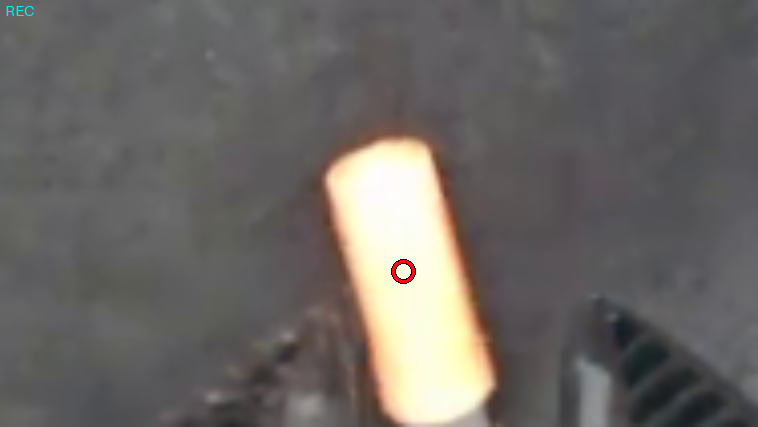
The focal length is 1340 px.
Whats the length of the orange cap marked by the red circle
2.8 cm.
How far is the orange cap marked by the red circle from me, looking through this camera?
12.5 cm.
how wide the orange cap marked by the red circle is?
1.1 cm.
